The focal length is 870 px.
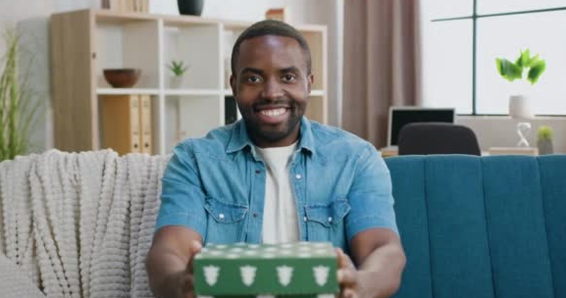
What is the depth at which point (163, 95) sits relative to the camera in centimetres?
444

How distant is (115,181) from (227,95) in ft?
9.15

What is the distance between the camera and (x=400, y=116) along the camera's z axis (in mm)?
5526

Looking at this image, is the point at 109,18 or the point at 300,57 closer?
the point at 300,57

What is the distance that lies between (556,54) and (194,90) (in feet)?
7.70

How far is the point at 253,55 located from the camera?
1.79 meters

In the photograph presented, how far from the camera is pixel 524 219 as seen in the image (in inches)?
78.7

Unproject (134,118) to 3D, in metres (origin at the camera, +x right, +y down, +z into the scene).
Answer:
(-0.74, -0.15, 4.31)

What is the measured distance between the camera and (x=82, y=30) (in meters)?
4.07

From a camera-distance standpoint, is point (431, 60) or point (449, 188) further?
point (431, 60)

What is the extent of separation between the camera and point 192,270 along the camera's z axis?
49.5 inches

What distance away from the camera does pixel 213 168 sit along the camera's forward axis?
183cm

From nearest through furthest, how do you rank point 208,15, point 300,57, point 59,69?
point 300,57 < point 59,69 < point 208,15

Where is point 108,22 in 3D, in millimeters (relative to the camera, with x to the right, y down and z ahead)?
(-907, -660, 4494)

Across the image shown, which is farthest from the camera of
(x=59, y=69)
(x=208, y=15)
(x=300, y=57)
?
(x=208, y=15)

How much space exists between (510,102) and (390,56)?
884mm

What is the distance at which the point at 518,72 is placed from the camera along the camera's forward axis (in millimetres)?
5239

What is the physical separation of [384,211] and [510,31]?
418cm

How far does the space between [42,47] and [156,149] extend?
758 millimetres

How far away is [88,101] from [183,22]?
76 cm

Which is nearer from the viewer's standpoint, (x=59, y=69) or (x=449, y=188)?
(x=449, y=188)

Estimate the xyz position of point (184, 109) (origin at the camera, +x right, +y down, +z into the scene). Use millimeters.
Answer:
(-552, -224, 4876)

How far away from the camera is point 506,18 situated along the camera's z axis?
5589mm
